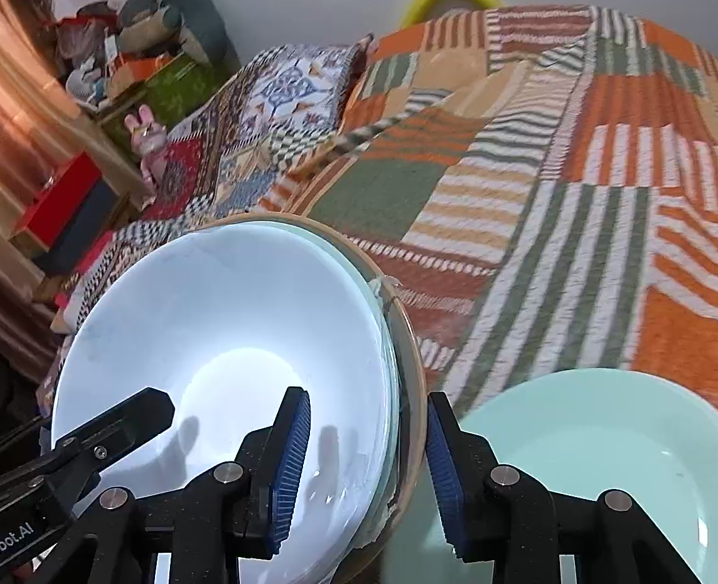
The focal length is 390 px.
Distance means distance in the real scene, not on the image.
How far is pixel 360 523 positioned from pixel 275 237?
3.93 inches

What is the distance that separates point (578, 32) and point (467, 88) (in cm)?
27.0

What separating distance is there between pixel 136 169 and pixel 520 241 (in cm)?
162.3

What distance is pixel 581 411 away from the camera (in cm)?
16.0

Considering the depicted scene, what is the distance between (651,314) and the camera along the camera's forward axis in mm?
180

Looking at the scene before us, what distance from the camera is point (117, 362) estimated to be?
15.3cm

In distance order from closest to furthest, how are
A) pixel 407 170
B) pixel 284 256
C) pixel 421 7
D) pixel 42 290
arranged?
pixel 284 256, pixel 407 170, pixel 42 290, pixel 421 7

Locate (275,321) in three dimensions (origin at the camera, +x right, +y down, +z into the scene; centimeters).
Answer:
(-3.4, 1.2, 15.3)

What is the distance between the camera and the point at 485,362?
8.39 inches

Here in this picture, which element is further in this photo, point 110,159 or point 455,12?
point 110,159

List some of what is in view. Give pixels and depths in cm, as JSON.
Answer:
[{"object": "mint green plate", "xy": [610, 456], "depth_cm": 14.4}, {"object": "pink toy rabbit", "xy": [148, 134], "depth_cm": 77.6}, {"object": "quilt", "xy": [592, 194], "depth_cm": 25.5}]

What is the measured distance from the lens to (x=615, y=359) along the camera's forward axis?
175 mm

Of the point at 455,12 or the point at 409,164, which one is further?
the point at 455,12

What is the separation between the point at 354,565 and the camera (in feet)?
0.28

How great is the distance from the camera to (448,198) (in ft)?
1.04

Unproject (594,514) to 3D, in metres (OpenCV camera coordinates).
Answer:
(0.050, 0.046, 0.060)

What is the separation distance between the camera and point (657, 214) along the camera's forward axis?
0.678 ft

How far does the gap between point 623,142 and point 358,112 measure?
0.40m
